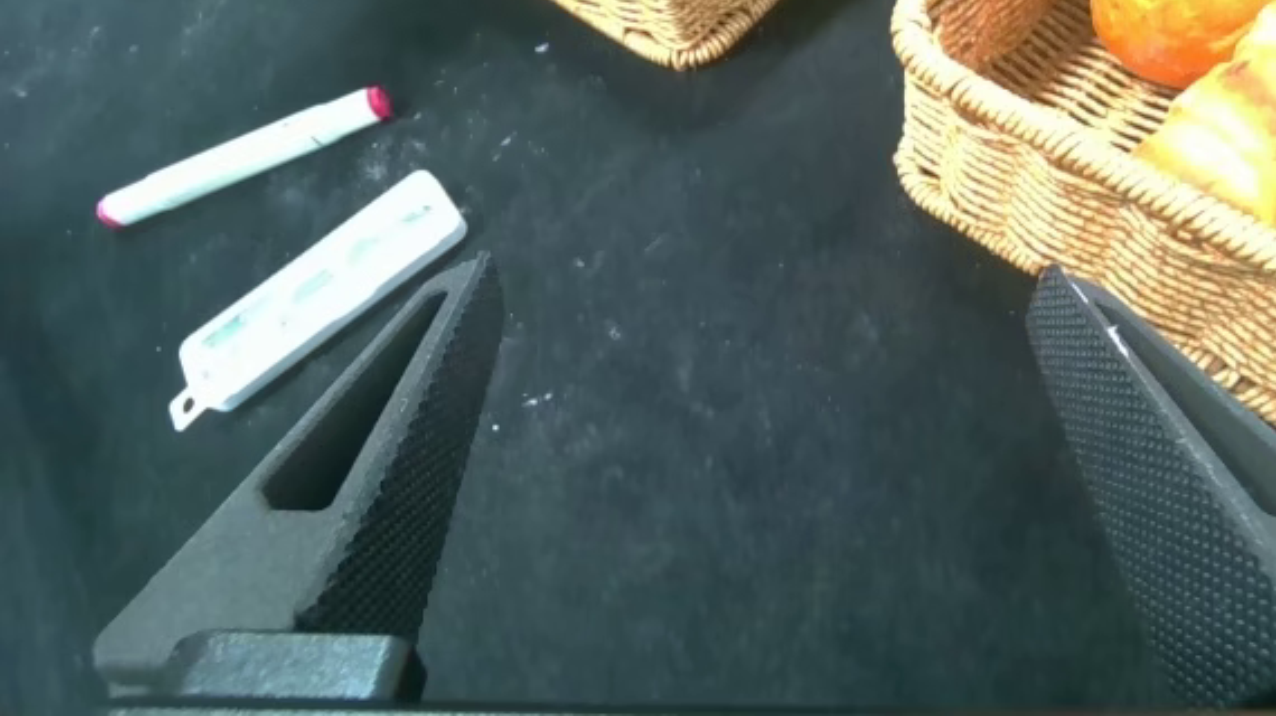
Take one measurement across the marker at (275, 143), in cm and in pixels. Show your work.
Actual size ~ 15.6 cm
Edge pixels: (97, 216), (387, 98)
Size in pixels = sqrt((387 - 97)**2 + (216 - 98)**2) = 313 px
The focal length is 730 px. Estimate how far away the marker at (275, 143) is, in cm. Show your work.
Distance = focal length * actual size / size in pixels = 730 * 15.6 / 313 = 36.4 cm
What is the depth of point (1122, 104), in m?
0.252
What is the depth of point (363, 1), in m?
0.393
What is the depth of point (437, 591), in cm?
24.1
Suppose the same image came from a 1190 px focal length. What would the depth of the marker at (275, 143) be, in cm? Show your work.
Distance = focal length * actual size / size in pixels = 1190 * 15.6 / 313 = 59.3 cm
